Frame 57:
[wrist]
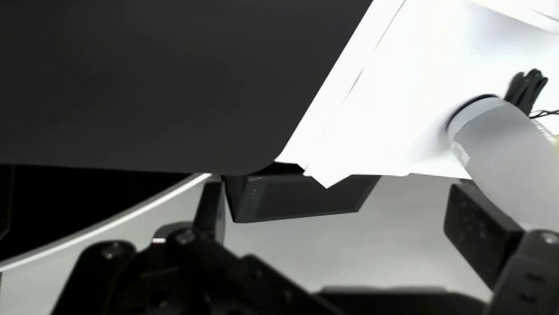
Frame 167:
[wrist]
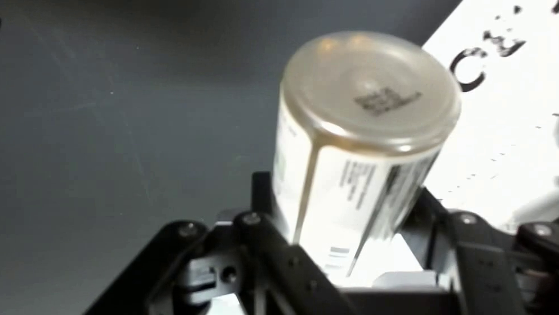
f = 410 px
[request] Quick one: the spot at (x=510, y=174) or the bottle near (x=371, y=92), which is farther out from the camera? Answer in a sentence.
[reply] The spot at (x=510, y=174) is deeper.
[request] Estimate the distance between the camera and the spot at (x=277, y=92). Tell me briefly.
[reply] Approximately 30.7 cm.
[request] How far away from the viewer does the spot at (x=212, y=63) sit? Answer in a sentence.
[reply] It's 27.0 cm away.
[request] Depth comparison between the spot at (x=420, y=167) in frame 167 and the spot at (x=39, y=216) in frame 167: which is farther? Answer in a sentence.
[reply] That would be the spot at (x=39, y=216) in frame 167.
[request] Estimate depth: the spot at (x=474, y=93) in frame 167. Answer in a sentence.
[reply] I'd say 28.7 cm.
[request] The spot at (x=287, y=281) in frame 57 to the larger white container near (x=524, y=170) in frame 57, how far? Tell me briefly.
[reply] Best guess: 58.1 cm.
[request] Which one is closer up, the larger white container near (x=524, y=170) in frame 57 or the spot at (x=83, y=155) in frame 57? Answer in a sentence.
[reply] The spot at (x=83, y=155) in frame 57 is closer to the camera.
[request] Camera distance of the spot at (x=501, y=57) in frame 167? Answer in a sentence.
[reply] Its depth is about 27.3 cm.
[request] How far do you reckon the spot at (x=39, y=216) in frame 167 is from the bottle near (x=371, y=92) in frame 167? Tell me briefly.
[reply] Around 32.5 cm.
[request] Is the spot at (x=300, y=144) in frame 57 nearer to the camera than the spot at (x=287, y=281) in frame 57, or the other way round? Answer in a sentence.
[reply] That's the spot at (x=287, y=281) in frame 57.
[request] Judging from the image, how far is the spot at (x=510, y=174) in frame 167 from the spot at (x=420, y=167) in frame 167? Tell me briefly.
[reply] Straight line: 26.3 cm.
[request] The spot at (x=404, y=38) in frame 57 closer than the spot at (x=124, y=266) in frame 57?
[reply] No.
